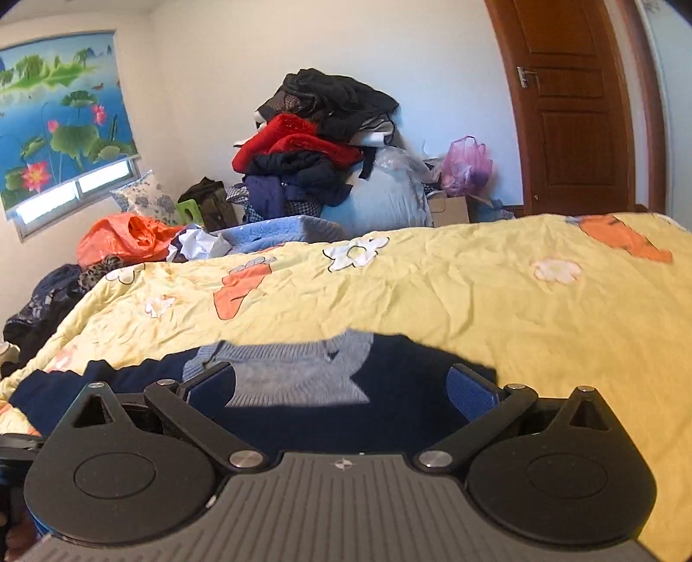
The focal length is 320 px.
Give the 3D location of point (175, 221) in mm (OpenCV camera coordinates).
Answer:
(-1228, -510, 2118)

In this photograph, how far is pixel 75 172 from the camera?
159.5 cm

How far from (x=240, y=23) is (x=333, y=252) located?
8.216 feet

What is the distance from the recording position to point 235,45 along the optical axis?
1.888 m

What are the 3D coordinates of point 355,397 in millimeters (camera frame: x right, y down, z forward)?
(10, 84, 245)

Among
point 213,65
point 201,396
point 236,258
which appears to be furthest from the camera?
point 213,65

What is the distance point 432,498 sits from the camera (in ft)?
0.150

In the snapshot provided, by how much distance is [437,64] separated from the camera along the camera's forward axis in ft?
5.364

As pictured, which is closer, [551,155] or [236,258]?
[236,258]

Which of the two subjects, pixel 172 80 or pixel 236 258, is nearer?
pixel 236 258

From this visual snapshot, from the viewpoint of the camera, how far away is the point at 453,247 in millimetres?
424

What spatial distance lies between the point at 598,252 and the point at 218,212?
2469 mm

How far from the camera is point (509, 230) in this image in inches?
16.91

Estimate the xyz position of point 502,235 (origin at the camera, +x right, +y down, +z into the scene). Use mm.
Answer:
(229, -78, 420)

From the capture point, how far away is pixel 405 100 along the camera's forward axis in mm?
1832

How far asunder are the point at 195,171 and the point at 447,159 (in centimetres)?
215.7

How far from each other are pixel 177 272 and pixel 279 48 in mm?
2102

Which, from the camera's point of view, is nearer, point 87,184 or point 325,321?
point 325,321

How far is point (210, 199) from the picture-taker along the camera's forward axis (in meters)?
2.381

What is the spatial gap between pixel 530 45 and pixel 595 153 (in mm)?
836

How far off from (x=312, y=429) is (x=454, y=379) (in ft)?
0.432

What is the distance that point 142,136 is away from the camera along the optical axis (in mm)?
2106

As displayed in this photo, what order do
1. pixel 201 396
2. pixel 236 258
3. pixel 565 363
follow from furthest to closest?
1. pixel 236 258
2. pixel 565 363
3. pixel 201 396
